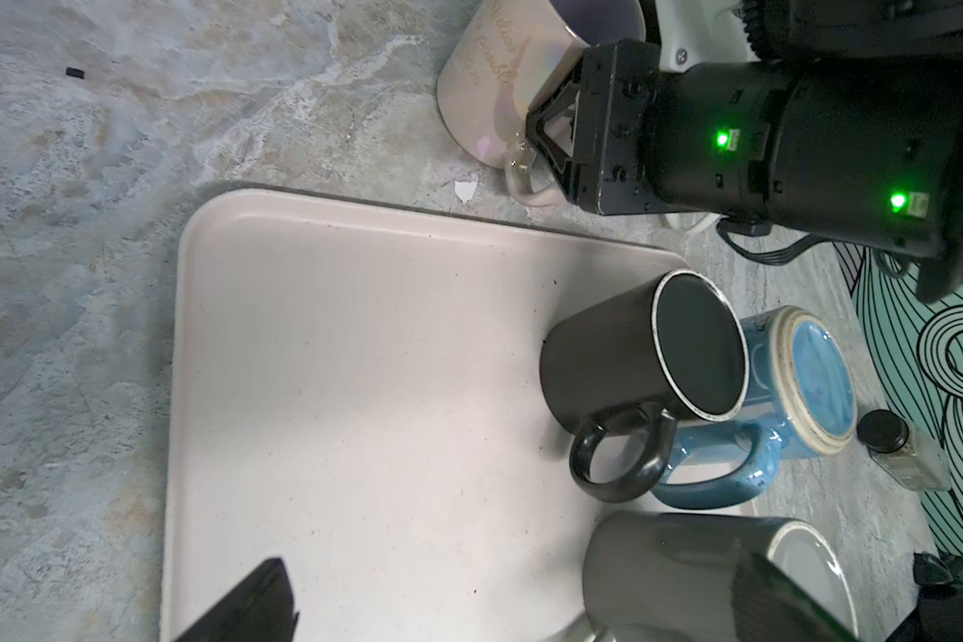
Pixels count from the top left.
Question: If you widened the canvas to add room next to the black mug at (645, 360) on the side away from the blue mug at (796, 417), which edge would you extend, left or right?
Answer: left

Question: Moving the black mug at (645, 360) which way, left or right, would make it less off-centre in the picture?
Answer: left

Question: To spot the blue mug at (796, 417) near the end of an edge-to-edge sweep of the photo, should the sweep begin at the left or right edge?
Answer: left

